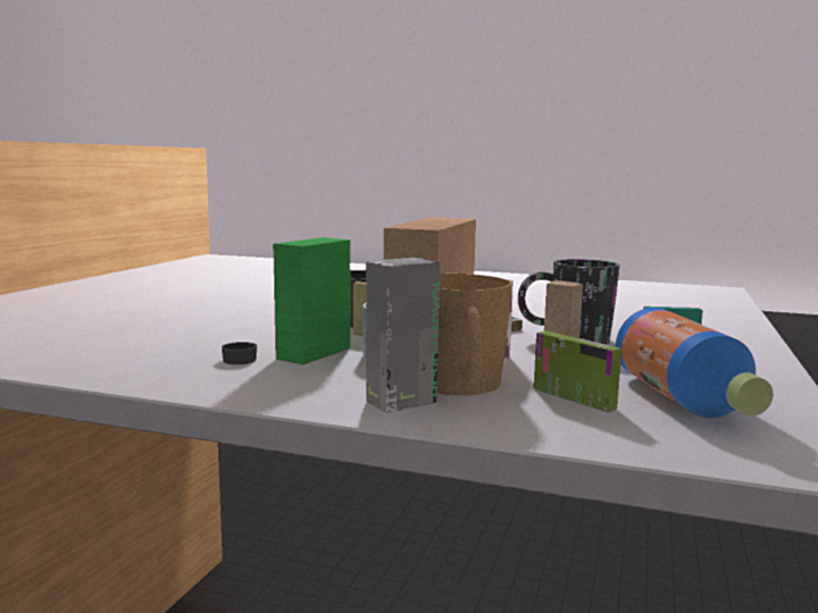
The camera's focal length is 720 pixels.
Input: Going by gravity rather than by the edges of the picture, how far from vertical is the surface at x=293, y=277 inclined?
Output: 0 degrees
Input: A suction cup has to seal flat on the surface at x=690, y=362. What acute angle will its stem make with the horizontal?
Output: 23 degrees
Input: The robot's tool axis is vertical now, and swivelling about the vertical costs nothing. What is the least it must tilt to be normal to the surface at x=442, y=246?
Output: 90 degrees
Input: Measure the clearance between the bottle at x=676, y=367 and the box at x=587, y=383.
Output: 35 millimeters
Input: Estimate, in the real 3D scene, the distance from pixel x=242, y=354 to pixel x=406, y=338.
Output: 213 millimeters
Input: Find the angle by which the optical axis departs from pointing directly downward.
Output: 79 degrees
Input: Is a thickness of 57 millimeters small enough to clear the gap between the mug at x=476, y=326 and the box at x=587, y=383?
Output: no
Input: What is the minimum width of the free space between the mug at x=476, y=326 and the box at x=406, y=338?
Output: 5 millimeters
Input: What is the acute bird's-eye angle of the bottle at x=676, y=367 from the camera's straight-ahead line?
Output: 9 degrees
